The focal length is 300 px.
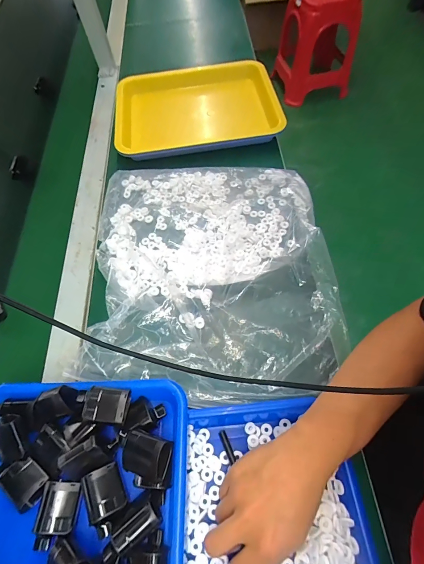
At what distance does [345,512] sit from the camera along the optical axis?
0.30m

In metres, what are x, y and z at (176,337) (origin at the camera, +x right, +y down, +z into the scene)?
(-0.048, 0.077, 0.411)

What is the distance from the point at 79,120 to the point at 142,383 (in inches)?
25.98

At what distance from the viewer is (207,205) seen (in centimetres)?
52.4

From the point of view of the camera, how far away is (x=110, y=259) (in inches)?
18.64

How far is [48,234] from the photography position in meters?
0.55

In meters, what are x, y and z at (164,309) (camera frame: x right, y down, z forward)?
(-0.065, 0.038, 0.413)

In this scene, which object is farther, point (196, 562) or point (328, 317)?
point (328, 317)

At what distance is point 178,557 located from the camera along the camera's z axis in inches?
10.55

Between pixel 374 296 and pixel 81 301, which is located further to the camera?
pixel 374 296

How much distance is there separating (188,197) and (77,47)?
760mm

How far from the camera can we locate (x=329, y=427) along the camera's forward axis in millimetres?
301

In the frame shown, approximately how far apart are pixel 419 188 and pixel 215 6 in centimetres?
112.7

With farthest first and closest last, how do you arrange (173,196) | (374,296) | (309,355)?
(374,296) → (173,196) → (309,355)

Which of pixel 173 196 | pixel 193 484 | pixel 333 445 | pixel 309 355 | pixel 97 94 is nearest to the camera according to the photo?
pixel 333 445

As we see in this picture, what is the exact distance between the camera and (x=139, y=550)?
0.882 feet

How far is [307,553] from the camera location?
29.5 centimetres

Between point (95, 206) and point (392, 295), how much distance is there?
1.34 metres

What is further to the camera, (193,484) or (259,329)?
(259,329)

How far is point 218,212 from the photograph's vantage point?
51.7cm

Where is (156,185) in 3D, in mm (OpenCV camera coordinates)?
(-104, -181, 557)

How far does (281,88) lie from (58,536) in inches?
99.61

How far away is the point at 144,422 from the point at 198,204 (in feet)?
1.19
